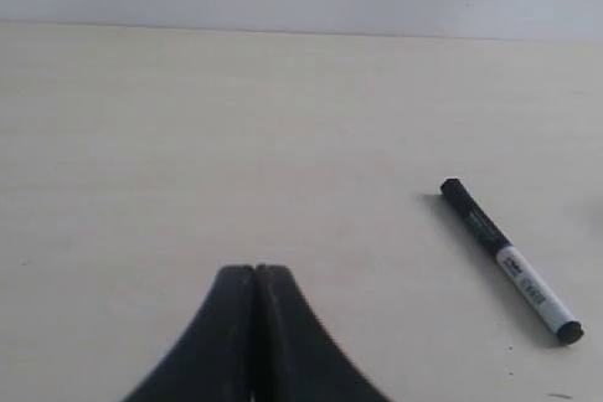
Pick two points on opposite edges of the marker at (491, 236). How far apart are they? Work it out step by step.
Real size: about 14.3 cm
Opposite edges: (445, 181), (576, 340)
Size in pixels = sqrt((576 - 445)^2 + (340 - 181)^2) = 206 px
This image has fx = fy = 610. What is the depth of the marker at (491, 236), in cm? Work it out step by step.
Distance = focal length * real size / size in pixels = 610 * 14.3 / 206 = 42.3 cm
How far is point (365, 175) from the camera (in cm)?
48.0
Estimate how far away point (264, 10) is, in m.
0.691
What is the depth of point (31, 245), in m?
0.371
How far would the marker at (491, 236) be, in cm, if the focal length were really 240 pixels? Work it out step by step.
Distance = focal length * real size / size in pixels = 240 * 14.3 / 206 = 16.7 cm
